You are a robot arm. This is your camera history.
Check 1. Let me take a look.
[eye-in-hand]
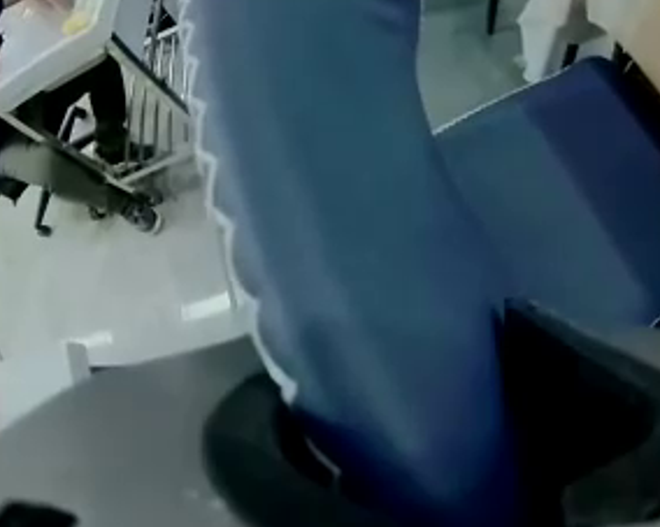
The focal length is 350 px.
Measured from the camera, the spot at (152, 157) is 135.2 cm away.
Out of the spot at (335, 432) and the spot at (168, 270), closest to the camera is the spot at (335, 432).
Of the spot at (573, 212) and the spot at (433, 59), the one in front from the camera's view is the spot at (573, 212).
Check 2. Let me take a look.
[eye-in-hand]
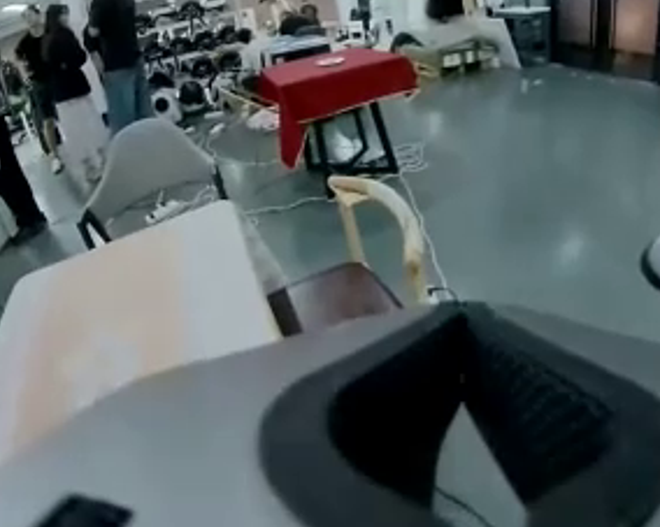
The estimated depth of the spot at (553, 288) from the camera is 124.9 cm.
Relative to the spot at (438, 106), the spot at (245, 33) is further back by 131.2 cm.
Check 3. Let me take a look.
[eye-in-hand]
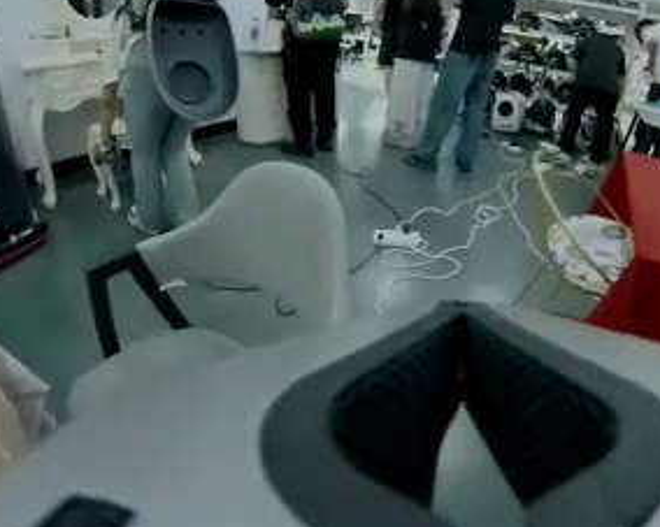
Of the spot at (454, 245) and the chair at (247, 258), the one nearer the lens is the chair at (247, 258).
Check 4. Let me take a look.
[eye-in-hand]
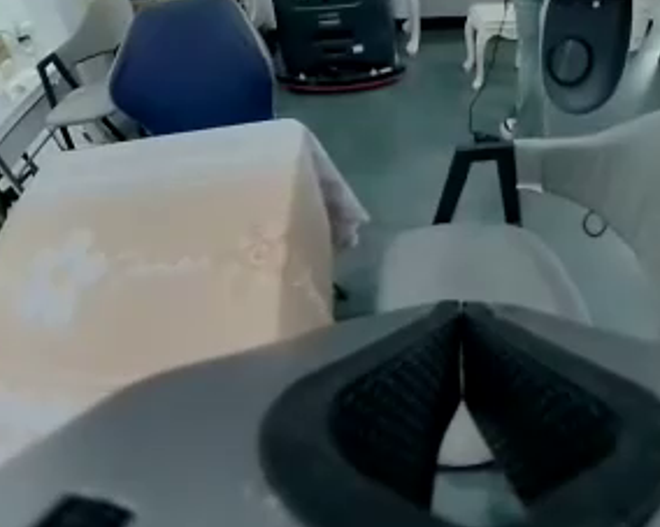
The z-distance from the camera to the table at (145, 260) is 53.2 cm.
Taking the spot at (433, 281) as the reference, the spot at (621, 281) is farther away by 27.8 cm.
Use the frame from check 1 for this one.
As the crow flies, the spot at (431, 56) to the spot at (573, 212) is 79.0 cm.
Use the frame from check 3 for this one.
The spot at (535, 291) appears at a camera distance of 142.9 cm.
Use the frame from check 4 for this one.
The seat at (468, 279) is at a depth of 63.8 cm.
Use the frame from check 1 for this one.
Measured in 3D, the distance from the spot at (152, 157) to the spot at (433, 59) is 111.4 cm.
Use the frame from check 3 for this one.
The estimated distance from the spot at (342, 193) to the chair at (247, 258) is 154.4 cm.
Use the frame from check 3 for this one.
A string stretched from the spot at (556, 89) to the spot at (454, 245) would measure 288.3 cm.
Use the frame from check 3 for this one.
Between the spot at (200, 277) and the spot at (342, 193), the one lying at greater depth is the spot at (342, 193).
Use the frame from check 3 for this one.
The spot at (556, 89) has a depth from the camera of 301.2 cm.
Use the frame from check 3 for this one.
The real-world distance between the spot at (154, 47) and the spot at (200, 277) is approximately 84.8 cm.
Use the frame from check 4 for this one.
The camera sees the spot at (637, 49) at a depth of 151.2 cm.
